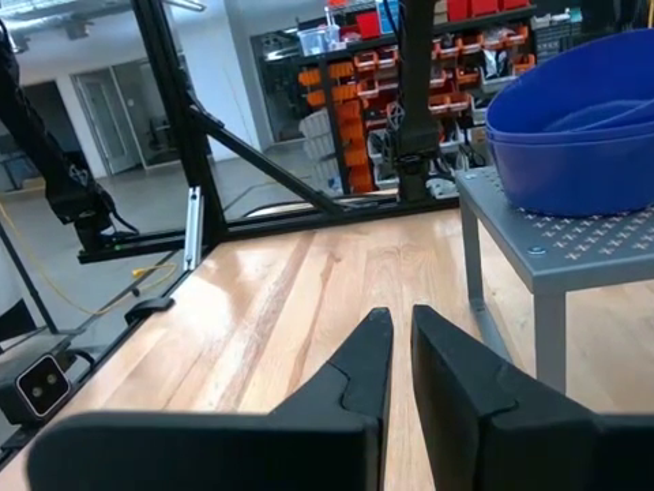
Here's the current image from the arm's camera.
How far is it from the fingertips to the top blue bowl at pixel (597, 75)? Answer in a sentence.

Measured from the fingertips, the top blue bowl at pixel (597, 75) is 27 centimeters away.

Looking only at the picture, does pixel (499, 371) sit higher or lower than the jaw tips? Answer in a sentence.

Pixel (499, 371) is lower in the picture.

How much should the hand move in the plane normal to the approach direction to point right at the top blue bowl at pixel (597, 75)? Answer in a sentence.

Move the gripper 15 centimeters to the right and 6 centimeters up.

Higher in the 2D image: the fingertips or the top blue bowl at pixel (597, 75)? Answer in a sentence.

In the 2D image, the top blue bowl at pixel (597, 75) appears higher than the fingertips.

